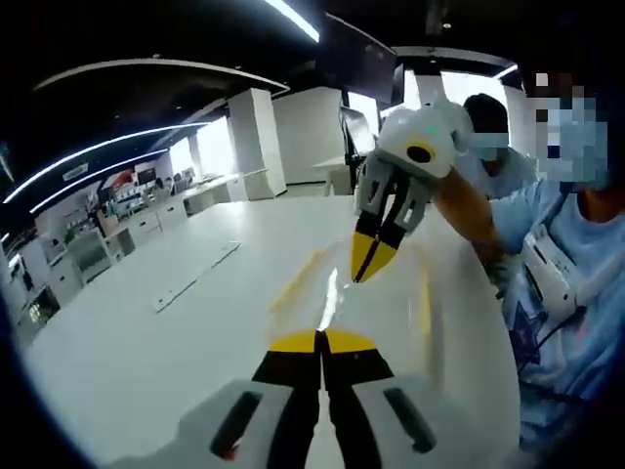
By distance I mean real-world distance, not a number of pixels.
| point (476,219) → point (347,247) length | 26.5 cm. |
| point (274,170) → point (204,137) length | 280.6 cm. |
| point (185,196) → point (222,382) length | 291.6 cm. |
| point (355,266) depth (from camera) | 19.6 cm. |
| point (222,382) z-depth | 17.8 cm. |
| nearer to lens (point (185,196) / point (274,170)) | Point (185,196). |
| point (476,219) distance from lens | 26.5 cm. |
| point (347,247) distance from viewpoint | 43.4 cm. |
